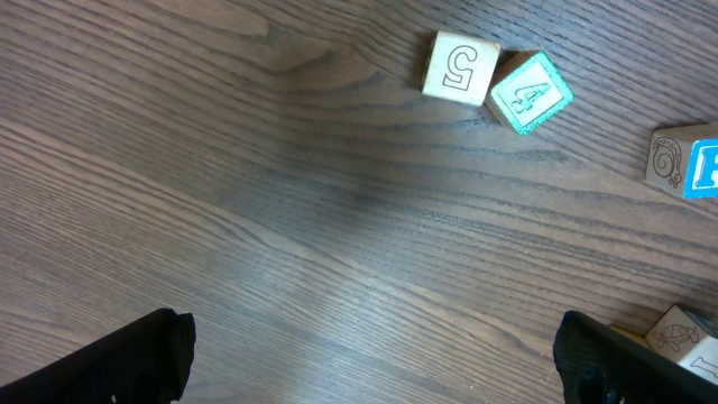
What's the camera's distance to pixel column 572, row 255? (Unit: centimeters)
Depth: 23.4 centimeters.
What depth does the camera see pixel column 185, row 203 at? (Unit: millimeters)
Close to 249 millimeters.
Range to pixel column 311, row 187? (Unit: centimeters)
23.6 centimeters, roughly.
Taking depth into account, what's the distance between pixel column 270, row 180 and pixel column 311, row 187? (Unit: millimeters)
It comes to 27 millimeters.
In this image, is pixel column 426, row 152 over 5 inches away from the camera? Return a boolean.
True
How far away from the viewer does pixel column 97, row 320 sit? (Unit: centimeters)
The depth is 29.6 centimeters.
